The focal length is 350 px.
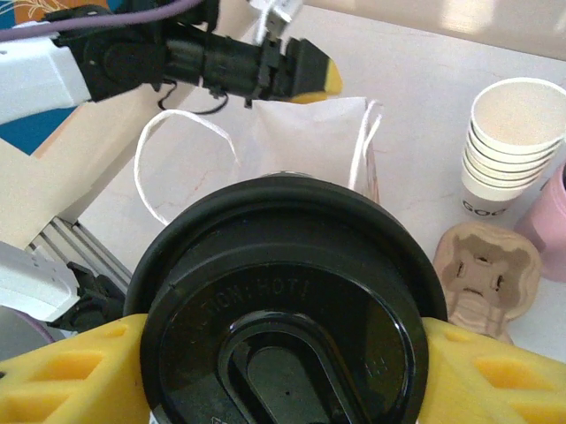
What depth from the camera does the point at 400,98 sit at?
0.619 metres

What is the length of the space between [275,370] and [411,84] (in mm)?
656

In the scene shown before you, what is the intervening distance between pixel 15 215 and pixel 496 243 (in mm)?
824

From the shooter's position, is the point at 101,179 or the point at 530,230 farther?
the point at 101,179

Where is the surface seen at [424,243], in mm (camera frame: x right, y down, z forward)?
(206, 45, 498)

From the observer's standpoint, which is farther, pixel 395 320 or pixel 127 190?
pixel 127 190

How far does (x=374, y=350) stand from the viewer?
2.99 inches

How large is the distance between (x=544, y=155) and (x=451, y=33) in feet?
1.441

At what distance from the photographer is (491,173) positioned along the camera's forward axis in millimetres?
378

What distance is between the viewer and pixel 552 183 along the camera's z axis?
34.8cm

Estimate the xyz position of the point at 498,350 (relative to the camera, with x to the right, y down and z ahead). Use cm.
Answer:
(4.6, 2.9, 7.3)

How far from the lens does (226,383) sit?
7.6 centimetres

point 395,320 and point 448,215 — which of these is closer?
point 395,320

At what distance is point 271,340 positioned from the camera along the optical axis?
75mm

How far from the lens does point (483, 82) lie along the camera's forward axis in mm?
586

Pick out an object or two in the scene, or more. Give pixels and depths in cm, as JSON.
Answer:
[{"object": "takeout coffee", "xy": [283, 300], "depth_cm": 7.4}, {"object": "white paper bag", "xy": [306, 133], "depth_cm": 33.0}]

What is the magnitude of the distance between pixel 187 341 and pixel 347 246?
4.0 cm

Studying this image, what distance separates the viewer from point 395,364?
0.076 metres
